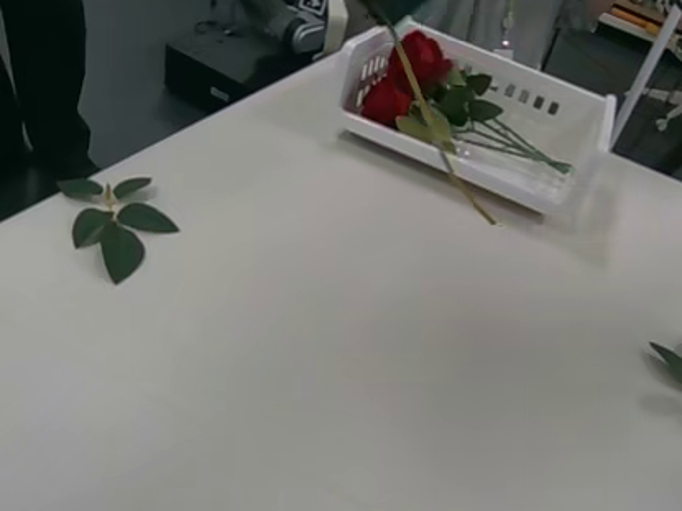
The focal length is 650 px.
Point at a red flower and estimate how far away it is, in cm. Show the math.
Location: (385, 101)
Endpoints: (373, 120), (400, 87)
Size in the image = √((400 − 373)² + (120 − 87)²) = 43 px
True size ≈ 6.0 cm
Depth = focal length × true size / size in the image = 650 × 6.0 / 43 = 90.7 cm
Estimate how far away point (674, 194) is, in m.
1.061
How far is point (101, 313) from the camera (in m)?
0.523
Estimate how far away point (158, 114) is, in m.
2.361
